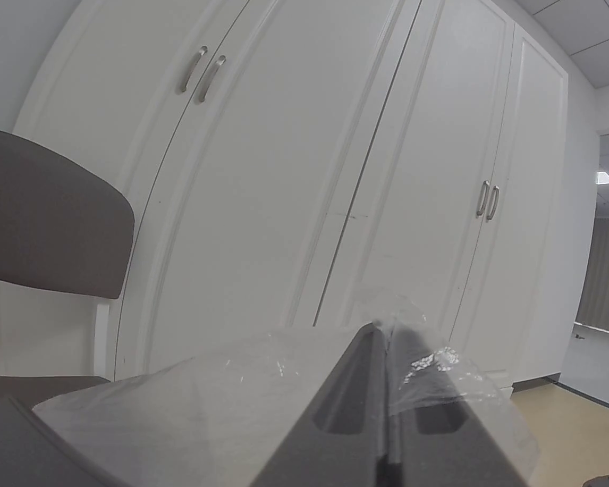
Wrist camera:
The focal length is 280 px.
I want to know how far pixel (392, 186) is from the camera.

24.1 in

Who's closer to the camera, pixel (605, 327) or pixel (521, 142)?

pixel (521, 142)

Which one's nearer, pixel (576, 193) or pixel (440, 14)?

pixel (440, 14)

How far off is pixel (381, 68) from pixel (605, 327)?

258.2 in

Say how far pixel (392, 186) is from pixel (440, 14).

22.4 in

